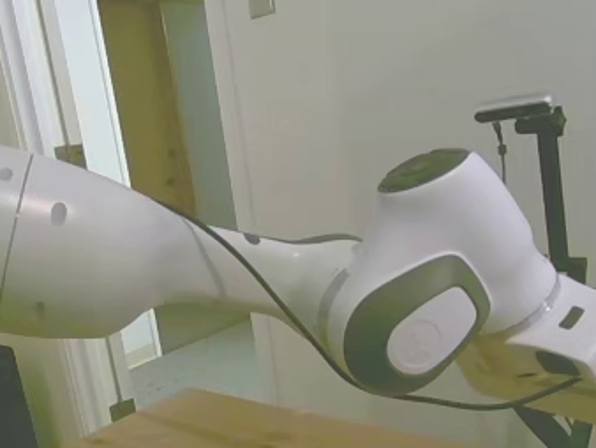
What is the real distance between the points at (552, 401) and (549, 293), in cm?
11.1
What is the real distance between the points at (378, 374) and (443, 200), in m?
0.12
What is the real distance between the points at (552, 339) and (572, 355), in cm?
1.9
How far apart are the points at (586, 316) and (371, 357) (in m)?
0.16
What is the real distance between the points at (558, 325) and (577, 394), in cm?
7.0
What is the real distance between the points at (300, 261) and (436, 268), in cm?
13.3
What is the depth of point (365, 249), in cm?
48.1
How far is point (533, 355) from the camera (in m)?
0.50
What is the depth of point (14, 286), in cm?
37.3
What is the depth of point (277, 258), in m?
0.55
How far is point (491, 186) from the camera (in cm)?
47.2
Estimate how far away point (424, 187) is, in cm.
46.0
